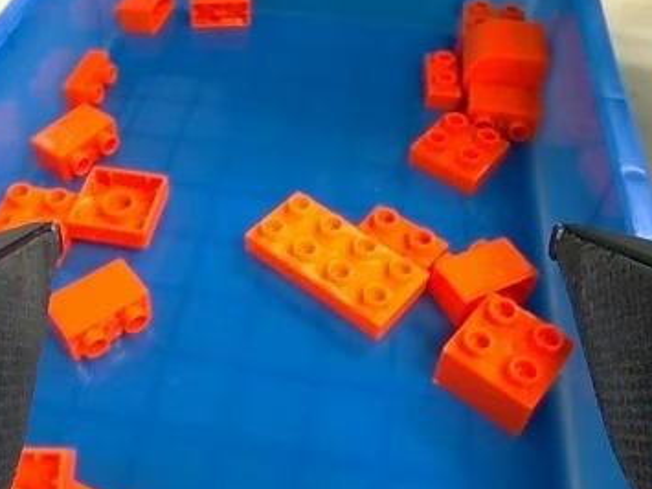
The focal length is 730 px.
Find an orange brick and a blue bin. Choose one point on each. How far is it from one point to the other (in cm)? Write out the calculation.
Orange brick: at (305, 241), depth ~ 25.6 cm
Blue bin: at (322, 488), depth ~ 20.7 cm
Difference in the image plane ~ 6.7 cm
Depth difference = 25.6 - 20.7 = 4.9 cm
Straight-line distance = sqrt(difference in the image plane**2 + depth difference**2) = sqrt(6.7**2 + 4.9**2) = 8.3 cm
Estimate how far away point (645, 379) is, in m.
0.078
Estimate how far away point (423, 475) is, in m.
0.209
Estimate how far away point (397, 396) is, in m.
0.226
